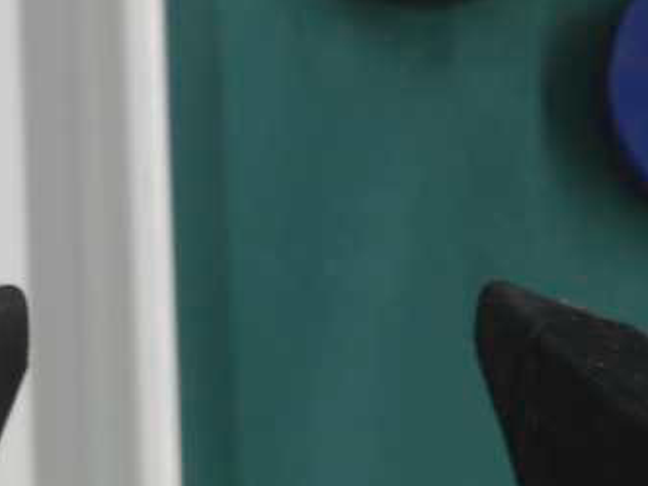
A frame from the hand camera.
[request] From this vantage point, how far off is the spot at (350,84) in centimetres?
[reply] 33 cm
[request] depth from camera for the spot at (565,211)
Answer in centimetres.
[reply] 33 cm
[request] Would you say the spot at (174,451) sits under 22 cm away from the camera? (Y/N)
[reply] N
[request] what depth is the spot at (125,106) at
Answer in centimetres.
[reply] 29 cm
[request] the depth at the spot at (418,8) in centimetres?
[reply] 33 cm
[request] Find the depth of the spot at (18,461). Answer in centimetres.
[reply] 32 cm
[request] Depth reading at the spot at (570,155) in centimetres?
[reply] 34 cm
[request] How far does the spot at (570,155) sit from the spot at (350,84) in centimetres?
[reply] 6 cm
